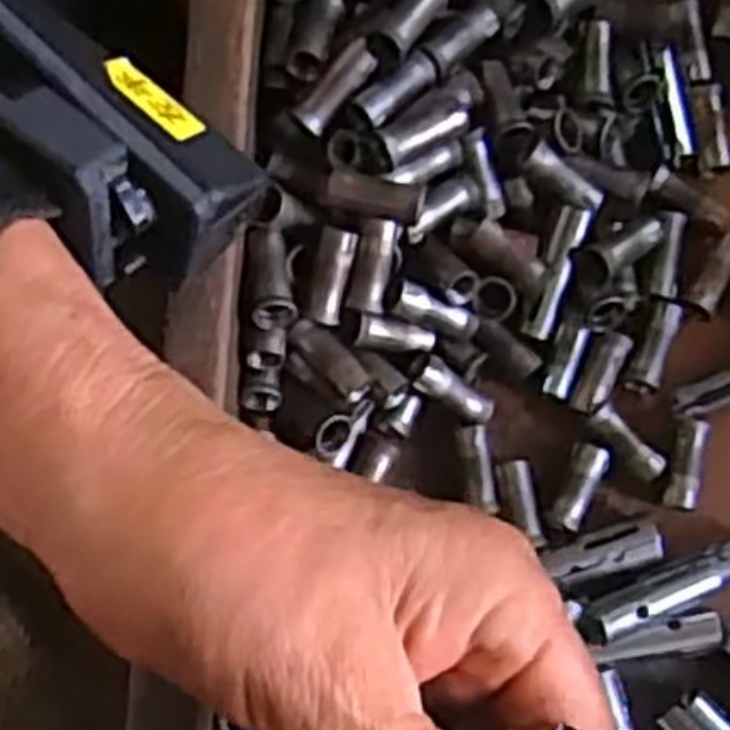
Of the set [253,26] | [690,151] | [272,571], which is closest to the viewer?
[272,571]

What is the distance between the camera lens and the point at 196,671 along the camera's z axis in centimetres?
20.5

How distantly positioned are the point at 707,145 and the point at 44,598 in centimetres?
22.7

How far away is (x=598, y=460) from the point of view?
0.32m

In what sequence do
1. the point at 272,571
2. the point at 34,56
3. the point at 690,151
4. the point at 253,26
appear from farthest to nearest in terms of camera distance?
the point at 690,151 → the point at 253,26 → the point at 34,56 → the point at 272,571

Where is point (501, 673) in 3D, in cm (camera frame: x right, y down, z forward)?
(2.7, 6.0, 22.2)

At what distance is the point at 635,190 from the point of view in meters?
0.33

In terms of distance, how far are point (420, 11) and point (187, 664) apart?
18.8cm

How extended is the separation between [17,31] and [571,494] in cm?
17.9

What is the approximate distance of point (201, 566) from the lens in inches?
7.90

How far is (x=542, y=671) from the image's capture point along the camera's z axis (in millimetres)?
221

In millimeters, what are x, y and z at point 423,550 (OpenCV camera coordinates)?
(11, 35, 216)

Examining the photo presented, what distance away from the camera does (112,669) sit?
0.32m

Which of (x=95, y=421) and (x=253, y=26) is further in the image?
(x=253, y=26)

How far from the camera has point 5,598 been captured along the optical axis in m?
0.32

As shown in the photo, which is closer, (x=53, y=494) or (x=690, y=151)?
(x=53, y=494)

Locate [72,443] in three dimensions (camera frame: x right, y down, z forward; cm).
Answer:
(-5.4, 1.5, 21.3)

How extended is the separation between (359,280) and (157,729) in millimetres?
125

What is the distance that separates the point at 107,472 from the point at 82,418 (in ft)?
0.04

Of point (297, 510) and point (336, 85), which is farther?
point (336, 85)

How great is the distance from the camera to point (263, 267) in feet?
1.00

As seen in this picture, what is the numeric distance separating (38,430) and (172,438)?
0.03 metres

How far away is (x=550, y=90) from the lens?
1.098 ft
